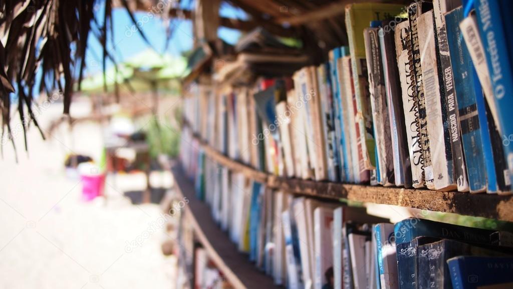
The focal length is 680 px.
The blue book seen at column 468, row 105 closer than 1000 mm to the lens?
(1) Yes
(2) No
1
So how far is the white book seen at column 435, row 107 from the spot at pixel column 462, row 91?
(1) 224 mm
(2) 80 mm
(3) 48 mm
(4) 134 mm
3
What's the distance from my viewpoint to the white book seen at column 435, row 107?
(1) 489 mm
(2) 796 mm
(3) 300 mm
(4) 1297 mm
2
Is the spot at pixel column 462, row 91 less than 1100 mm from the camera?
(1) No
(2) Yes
2
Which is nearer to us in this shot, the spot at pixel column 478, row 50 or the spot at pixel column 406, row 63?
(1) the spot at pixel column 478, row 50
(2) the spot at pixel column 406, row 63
1
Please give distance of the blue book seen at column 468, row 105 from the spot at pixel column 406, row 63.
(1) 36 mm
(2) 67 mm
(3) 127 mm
3
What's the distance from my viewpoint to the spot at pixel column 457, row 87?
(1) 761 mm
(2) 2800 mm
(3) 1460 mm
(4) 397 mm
1
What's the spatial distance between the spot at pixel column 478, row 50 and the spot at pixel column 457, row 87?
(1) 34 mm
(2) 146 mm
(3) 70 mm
3
